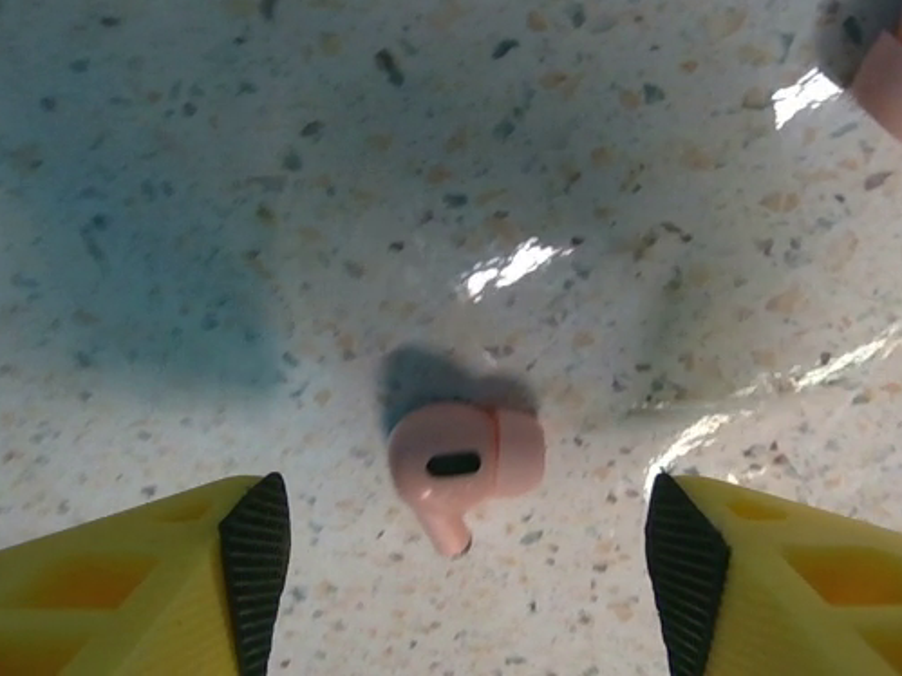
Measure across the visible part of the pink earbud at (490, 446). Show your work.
Actual size ≈ 2.1 cm
Endpoints: (409, 502), (534, 416)
Size in the image = √((534 - 409)² + (502 - 416)²) = 152 px
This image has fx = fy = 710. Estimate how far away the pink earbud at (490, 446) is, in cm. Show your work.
Distance from the camera = focal length × actual size / size in the image = 710 × 2.1 / 152 = 9.8 cm
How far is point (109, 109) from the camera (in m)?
0.083
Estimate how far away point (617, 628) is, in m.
0.130
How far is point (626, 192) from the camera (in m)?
0.084
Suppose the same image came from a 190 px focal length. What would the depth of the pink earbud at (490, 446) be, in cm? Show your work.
Distance from the camera = focal length × actual size / size in the image = 190 × 2.1 / 152 = 2.6 cm
